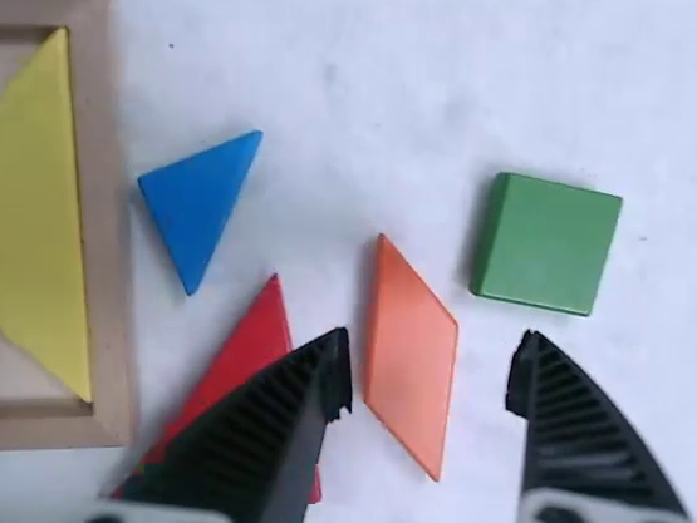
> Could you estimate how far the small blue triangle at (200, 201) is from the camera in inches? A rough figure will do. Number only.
6
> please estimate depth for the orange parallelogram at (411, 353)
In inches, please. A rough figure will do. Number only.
6
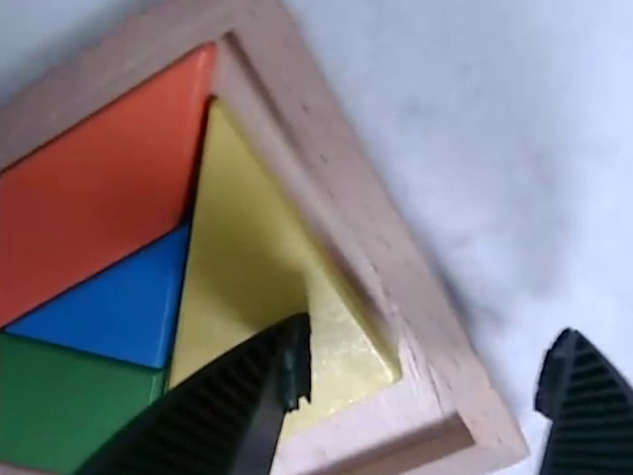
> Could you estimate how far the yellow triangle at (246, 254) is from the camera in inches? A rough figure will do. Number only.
5
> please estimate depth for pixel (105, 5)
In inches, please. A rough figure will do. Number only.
4
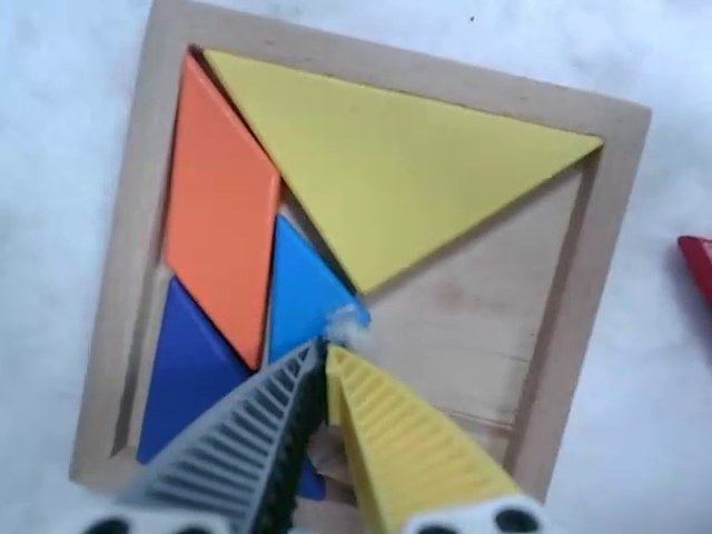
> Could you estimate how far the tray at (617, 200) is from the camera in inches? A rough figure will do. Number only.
5
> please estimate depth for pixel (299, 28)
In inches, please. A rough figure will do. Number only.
5
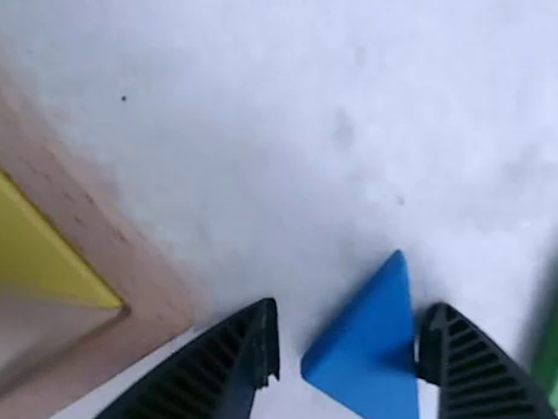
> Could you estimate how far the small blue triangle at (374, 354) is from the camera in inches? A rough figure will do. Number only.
4
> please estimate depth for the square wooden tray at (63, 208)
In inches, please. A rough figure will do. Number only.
4
